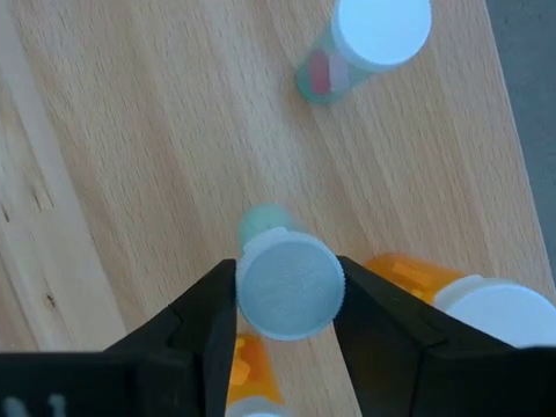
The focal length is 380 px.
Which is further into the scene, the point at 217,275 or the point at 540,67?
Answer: The point at 540,67
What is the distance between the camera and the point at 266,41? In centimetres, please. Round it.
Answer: 16 centimetres
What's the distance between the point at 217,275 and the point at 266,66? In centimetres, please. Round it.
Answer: 10 centimetres
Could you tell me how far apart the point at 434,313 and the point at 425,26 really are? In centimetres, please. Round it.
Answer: 8 centimetres
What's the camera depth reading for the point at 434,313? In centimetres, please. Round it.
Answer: 7 centimetres
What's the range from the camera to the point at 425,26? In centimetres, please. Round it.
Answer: 11 centimetres
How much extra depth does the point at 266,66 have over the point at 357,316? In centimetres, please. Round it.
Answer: 7 centimetres
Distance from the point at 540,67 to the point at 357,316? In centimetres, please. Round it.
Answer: 151 centimetres
